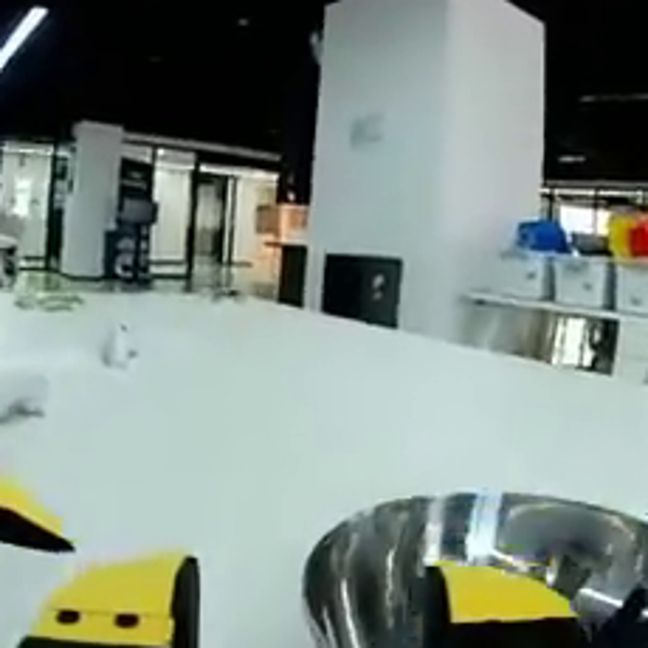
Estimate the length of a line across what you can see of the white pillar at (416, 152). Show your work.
Actual size ≈ 138.3 cm
Endpoints: (316, 144), (541, 162)
Size in pixels = √((541 - 316)² + (162 - 144)²) = 226 px
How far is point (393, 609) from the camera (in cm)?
24.9
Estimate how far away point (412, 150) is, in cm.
305.0
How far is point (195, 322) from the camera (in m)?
1.39
